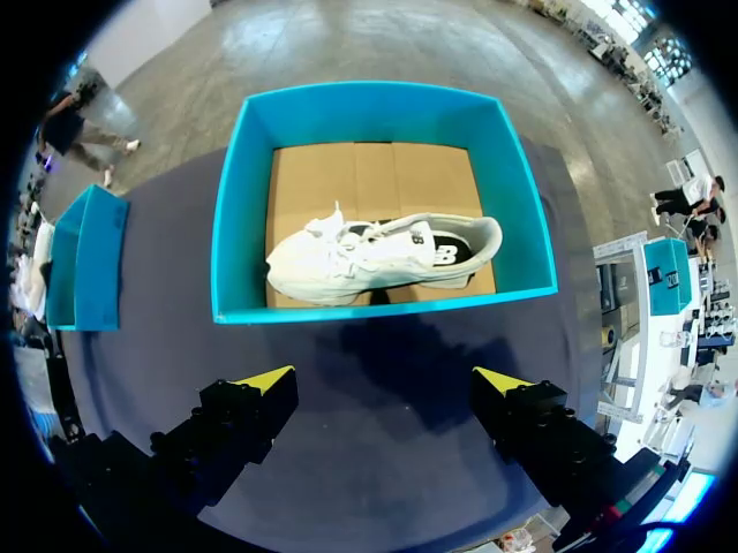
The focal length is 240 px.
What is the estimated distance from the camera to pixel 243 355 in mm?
314

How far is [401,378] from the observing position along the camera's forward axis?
0.337 meters

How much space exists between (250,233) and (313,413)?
0.272 m

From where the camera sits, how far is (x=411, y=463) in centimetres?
32.1

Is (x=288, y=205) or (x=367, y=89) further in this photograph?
(x=288, y=205)

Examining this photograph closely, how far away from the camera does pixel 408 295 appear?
35.0 centimetres

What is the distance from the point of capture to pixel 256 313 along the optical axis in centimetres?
20.1

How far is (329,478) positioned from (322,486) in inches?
1.05

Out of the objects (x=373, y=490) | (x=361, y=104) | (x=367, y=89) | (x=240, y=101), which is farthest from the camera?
(x=240, y=101)

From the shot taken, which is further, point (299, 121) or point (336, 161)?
point (336, 161)

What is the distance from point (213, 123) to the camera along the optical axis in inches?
13.90

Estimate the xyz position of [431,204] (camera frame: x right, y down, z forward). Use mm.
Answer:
(74, -125, 368)

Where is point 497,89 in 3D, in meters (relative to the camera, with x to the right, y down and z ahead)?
(0.780, -1.349, 1.145)

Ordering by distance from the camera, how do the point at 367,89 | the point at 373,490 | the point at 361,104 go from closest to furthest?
the point at 367,89, the point at 361,104, the point at 373,490

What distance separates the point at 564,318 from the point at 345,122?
53.0 cm

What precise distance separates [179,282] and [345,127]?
38.6cm

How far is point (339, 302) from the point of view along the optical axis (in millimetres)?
295

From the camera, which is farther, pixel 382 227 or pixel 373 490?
pixel 373 490

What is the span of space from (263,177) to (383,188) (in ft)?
0.629

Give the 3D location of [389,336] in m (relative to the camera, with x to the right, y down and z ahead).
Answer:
(0.006, 0.077, 0.342)

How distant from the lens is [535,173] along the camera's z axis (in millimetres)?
416

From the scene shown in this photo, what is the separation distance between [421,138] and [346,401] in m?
0.445

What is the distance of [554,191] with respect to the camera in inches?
16.51
